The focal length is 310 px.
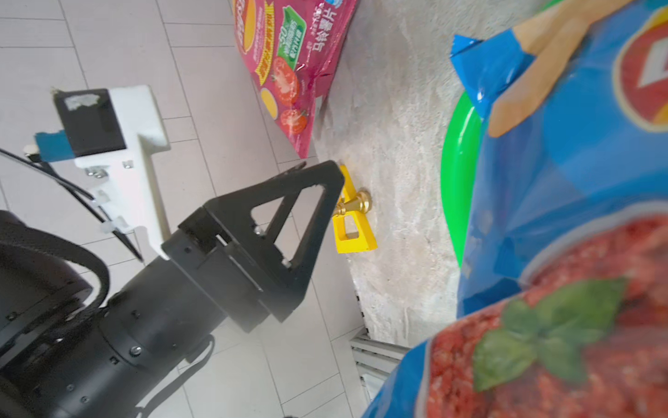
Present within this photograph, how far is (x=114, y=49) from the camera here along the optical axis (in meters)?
0.513

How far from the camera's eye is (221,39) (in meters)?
0.584

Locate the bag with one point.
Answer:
(587, 198)

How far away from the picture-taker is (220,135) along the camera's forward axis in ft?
1.820

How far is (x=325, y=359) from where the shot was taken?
1.821 feet

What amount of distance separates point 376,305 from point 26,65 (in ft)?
1.954

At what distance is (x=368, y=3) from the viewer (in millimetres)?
382

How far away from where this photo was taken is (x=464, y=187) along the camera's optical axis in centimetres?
19.5

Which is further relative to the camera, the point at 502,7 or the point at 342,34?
the point at 342,34

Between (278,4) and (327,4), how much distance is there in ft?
0.225

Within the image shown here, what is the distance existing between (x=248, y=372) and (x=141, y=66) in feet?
1.592

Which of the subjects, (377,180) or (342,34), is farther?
(377,180)

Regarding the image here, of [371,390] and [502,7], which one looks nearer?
[502,7]

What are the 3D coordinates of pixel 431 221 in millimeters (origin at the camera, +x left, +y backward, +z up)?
(-115, -362, -16)

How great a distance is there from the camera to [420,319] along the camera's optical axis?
417 millimetres

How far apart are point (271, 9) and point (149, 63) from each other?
24.8 cm

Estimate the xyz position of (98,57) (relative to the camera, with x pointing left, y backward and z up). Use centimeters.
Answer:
(34.6, -50.1, 20.3)

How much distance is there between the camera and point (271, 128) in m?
0.591
